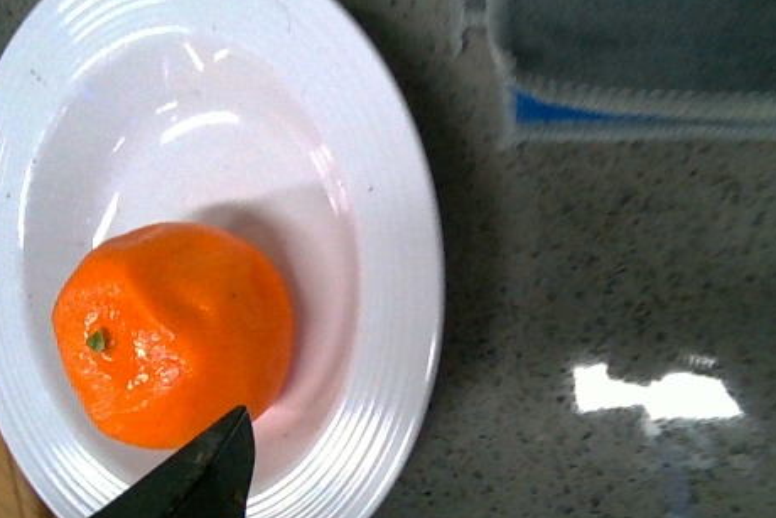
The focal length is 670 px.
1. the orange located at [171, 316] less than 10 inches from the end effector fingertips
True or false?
True.
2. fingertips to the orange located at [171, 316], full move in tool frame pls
3.6 inches to the left, 1.5 inches down, 3.3 inches forward.
